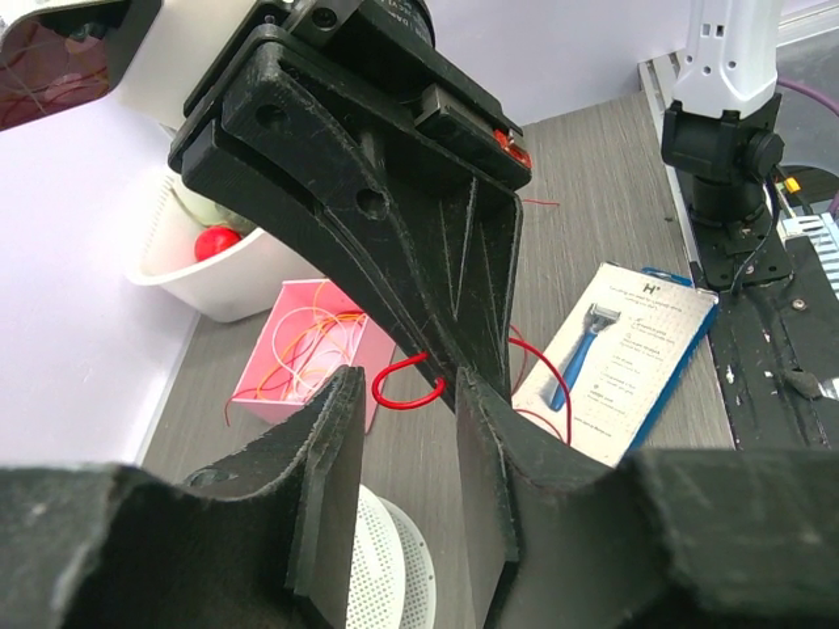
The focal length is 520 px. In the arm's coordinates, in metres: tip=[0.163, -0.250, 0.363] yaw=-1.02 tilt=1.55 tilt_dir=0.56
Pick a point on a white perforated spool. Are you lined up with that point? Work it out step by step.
White perforated spool: at (421, 582)
Spot straight below the gripper: (607, 592)
Gap right in the image ≈ -0.157 m
Gap up in the image ≈ 0.021 m
Image right, in the arm's axes = (cos(yaw), sin(yaw)) = (cos(-1.02), sin(-1.02)) = (0.523, -0.852)
Image up, in the arm's axes = (-sin(yaw), cos(yaw)) = (0.852, 0.523)
Move = gap right × image right + gap up × image up = -0.157 × (0.523, -0.852) + 0.021 × (0.852, 0.523) = (-0.064, 0.145) m
Target = tip + move = (0.163, -0.250) + (-0.064, 0.145) = (0.099, -0.105) m
Length of the move = √((-0.064)² + 0.145²) = 0.158 m
Lined up (within 0.02 m)? 0.158 ≥ 0.02, so no
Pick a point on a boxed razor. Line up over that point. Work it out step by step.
Boxed razor: at (627, 340)
Spot straight below the gripper: (607, 592)
Gap right in the image ≈ 0.068 m
Gap up in the image ≈ 0.195 m
Image right, in the arm's axes = (cos(yaw), sin(yaw)) = (cos(-1.02), sin(-1.02)) = (0.523, -0.852)
Image up, in the arm's axes = (-sin(yaw), cos(yaw)) = (0.852, 0.523)
Move = gap right × image right + gap up × image up = 0.068 × (0.523, -0.852) + 0.195 × (0.852, 0.523) = (0.202, 0.044) m
Target = tip + move = (0.163, -0.250) + (0.202, 0.044) = (0.365, -0.206) m
Length of the move = √(0.202² + 0.044²) = 0.207 m
Lined up before the move (within 0.02 m)? 0.207 ≥ 0.02, so no
